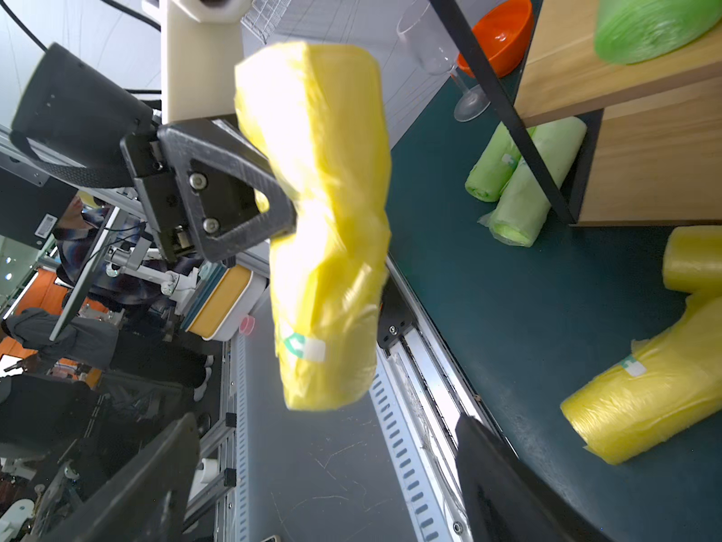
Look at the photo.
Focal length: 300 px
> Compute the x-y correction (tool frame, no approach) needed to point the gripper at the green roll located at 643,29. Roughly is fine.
17 centimeters to the right, 12 centimeters up
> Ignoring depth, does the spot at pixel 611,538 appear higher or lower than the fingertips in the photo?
Lower
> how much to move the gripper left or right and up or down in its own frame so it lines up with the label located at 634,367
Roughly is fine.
23 centimeters to the right, 8 centimeters down
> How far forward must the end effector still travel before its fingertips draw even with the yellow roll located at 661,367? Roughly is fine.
Roughly 10 centimeters
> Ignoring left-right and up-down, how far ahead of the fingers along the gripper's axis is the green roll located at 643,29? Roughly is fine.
Roughly 14 centimeters
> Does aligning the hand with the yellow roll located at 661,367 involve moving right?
Yes
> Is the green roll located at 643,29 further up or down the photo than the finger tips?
Up
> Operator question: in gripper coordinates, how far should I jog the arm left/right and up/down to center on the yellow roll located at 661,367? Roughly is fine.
24 centimeters to the right, 7 centimeters down
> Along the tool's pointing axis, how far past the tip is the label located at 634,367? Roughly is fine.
Roughly 11 centimeters
